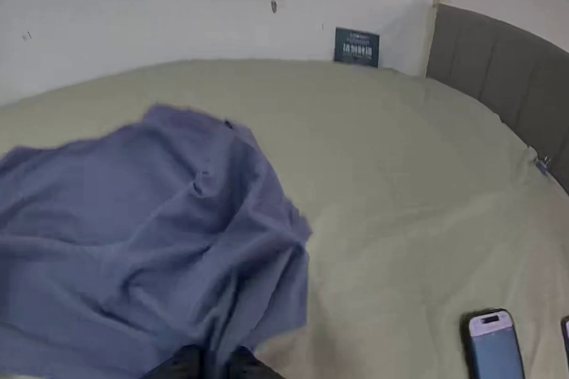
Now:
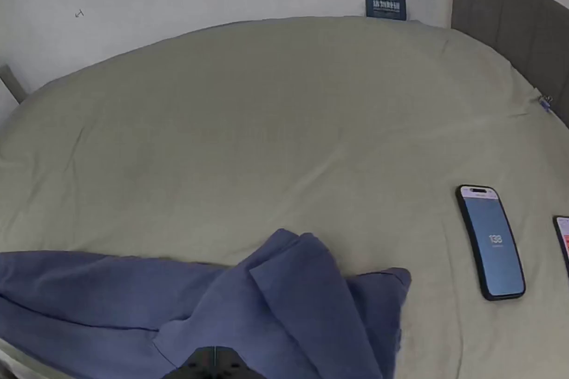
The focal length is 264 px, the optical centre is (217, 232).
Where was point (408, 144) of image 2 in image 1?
[398, 246]
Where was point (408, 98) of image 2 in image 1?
[393, 166]
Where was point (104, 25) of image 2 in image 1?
[50, 52]
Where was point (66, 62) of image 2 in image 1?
[9, 89]
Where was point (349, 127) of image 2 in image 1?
[310, 216]
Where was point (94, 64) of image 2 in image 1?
[35, 94]
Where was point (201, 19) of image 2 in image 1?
[151, 54]
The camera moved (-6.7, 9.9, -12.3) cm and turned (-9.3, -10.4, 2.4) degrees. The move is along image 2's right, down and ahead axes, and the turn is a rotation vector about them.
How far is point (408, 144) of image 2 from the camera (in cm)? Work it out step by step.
Same point in image 1: (398, 246)
Lens distortion: too large to triangulate
Depth ≈ 29.8 cm
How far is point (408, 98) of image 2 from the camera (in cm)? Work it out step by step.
Same point in image 1: (393, 166)
Lens distortion: too large to triangulate
Depth ≈ 34.5 cm
